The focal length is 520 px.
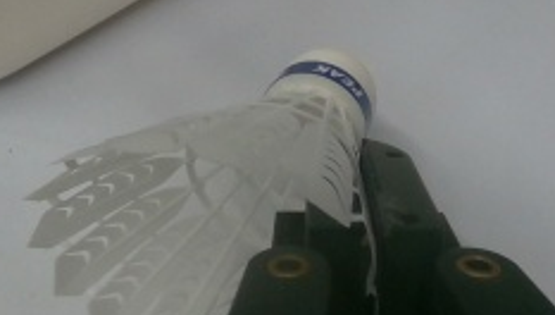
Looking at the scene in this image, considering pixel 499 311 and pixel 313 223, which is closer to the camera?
pixel 499 311

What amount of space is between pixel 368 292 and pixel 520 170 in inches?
3.82

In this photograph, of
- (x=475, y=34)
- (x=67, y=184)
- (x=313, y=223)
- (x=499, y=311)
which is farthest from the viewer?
(x=475, y=34)

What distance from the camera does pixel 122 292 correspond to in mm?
135

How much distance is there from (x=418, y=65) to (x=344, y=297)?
0.381ft

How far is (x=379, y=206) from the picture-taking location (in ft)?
0.272

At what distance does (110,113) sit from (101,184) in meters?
0.028

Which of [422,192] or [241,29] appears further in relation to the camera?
[241,29]

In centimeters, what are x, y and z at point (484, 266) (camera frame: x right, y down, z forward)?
(2.9, 1.5, 7.1)

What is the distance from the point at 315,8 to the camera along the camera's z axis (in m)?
0.190

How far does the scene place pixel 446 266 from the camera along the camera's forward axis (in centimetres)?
7.0

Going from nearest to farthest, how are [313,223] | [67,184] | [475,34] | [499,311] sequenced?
[499,311] < [313,223] < [67,184] < [475,34]

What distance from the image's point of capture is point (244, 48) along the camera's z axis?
183mm

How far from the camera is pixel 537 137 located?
15.9 cm

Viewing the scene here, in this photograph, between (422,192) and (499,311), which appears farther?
(422,192)

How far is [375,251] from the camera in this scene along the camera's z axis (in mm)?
81

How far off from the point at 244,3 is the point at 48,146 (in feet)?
0.278

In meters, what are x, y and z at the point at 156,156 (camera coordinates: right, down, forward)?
(-0.036, 0.000, 0.157)

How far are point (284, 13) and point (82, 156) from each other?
0.086 meters

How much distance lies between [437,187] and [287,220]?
0.252 ft

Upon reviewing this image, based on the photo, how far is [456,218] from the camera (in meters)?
0.147

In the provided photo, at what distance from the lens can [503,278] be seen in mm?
68

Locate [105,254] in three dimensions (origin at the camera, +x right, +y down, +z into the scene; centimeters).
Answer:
(-4.6, 2.6, 14.1)
